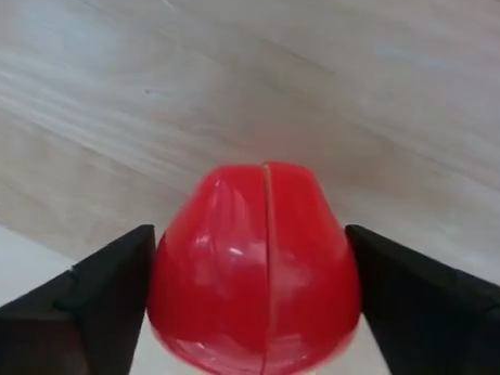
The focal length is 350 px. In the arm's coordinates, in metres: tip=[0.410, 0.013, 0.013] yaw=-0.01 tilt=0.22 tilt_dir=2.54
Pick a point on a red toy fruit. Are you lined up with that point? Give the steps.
Red toy fruit: pixel (255, 269)
Spot straight below the gripper: (255, 244)
Error right in the picture ≈ 0.003 m
Error up in the picture ≈ 0.006 m (as if seen from straight overhead; perspective puts the point's pixel below the landing spot)
Picture right, in the arm's axes = (cos(yaw), sin(yaw)) = (cos(-0.01), sin(-0.01)) = (1.000, -0.010)
Picture up, in the arm's axes = (-sin(yaw), cos(yaw)) = (0.010, 1.000)
Move = error right × picture right + error up × picture up = 0.003 × (1.000, -0.010) + 0.006 × (0.010, 1.000) = (0.003, 0.006) m
Goal = tip + move = (0.410, 0.013) + (0.003, 0.006) = (0.413, 0.019) m
Length of the move = √(0.003² + 0.006²) = 0.007 m
Lined up (within 0.02 m)? 0.007 < 0.02, so yes
